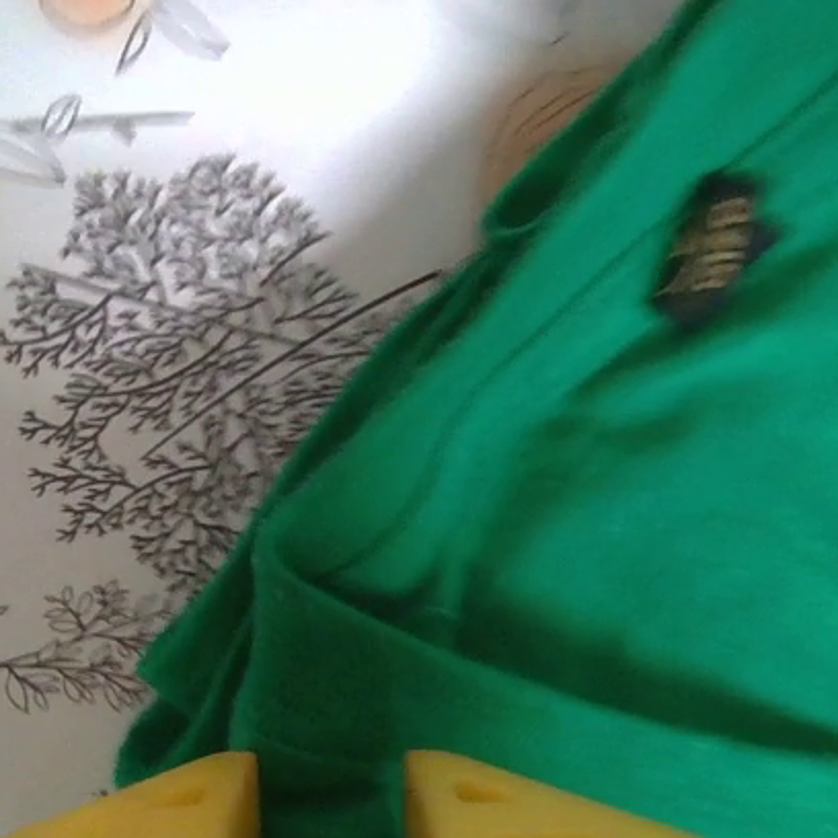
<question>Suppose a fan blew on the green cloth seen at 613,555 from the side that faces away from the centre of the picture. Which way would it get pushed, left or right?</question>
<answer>Left.</answer>
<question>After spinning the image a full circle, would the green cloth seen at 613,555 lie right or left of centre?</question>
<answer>Right.</answer>
